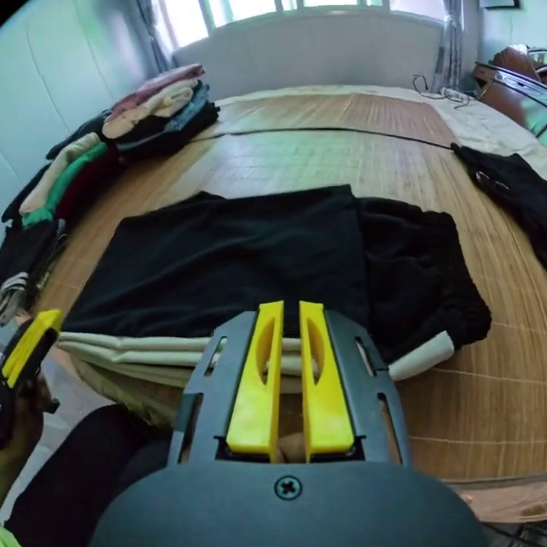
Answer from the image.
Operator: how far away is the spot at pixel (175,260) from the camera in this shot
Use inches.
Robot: 12.9 inches, roughly.
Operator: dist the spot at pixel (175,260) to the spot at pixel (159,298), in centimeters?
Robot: They're about 6.4 centimeters apart.
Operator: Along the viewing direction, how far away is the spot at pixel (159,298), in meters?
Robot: The depth is 0.290 meters.
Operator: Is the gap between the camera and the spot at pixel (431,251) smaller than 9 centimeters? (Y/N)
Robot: N.
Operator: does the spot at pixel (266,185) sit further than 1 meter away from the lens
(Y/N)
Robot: N.
